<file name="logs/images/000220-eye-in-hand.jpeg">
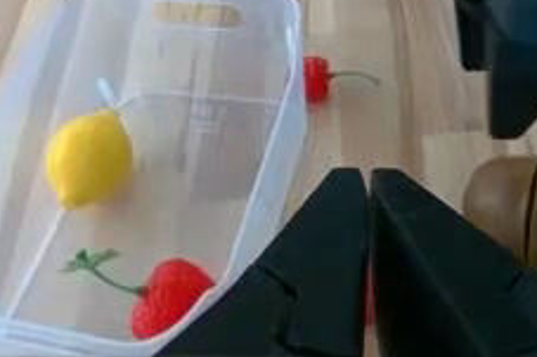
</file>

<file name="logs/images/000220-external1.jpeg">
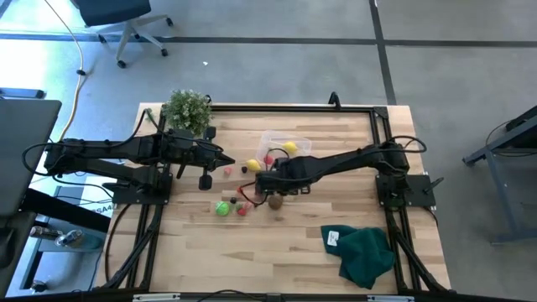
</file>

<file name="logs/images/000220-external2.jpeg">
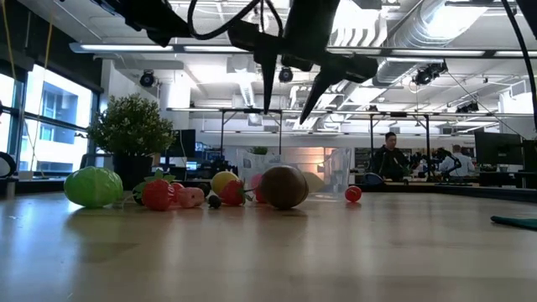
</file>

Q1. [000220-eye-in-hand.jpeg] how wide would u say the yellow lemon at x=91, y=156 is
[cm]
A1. 4.6 cm

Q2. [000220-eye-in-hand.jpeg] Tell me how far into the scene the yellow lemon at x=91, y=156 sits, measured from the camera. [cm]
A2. 41.6 cm

